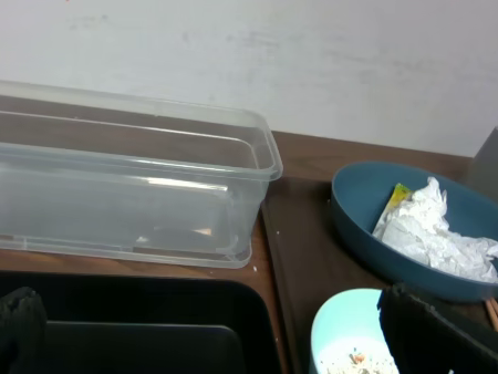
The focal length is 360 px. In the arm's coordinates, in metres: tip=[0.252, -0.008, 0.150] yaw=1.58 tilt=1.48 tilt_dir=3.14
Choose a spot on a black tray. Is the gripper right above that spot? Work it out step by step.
Black tray: pixel (134, 325)
Where the gripper would land: below the image
Offset right in the image: about -0.029 m
Offset up in the image: about 0.105 m
Image right, in the arm's axes = (cos(yaw), sin(yaw)) = (cos(1.58), sin(1.58)) = (-0.009, 1.000)
Image up, in the arm's axes = (-sin(yaw), cos(yaw)) = (-1.000, -0.009)
Move = offset right * image right + offset up * image up = -0.029 * (-0.009, 1.000) + 0.105 * (-1.000, -0.009) = (-0.105, -0.030) m
Goal = tip + move = (0.252, -0.008) + (-0.105, -0.030) = (0.147, -0.038) m
Distance to move = sqrt((-0.105)^2 + (-0.030)^2) = 0.109 m
Lined up (within 0.02 m)? 0.109 >= 0.02, so no
